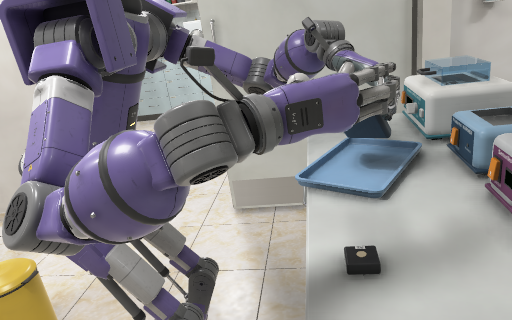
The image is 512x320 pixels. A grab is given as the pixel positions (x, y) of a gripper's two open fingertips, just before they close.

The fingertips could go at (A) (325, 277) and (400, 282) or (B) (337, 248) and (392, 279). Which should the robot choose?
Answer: B

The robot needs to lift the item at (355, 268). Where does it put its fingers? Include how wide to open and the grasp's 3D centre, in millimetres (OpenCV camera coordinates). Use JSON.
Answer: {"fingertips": [[336, 264], [388, 262]], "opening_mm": 62, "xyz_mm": [131, 128, 467]}

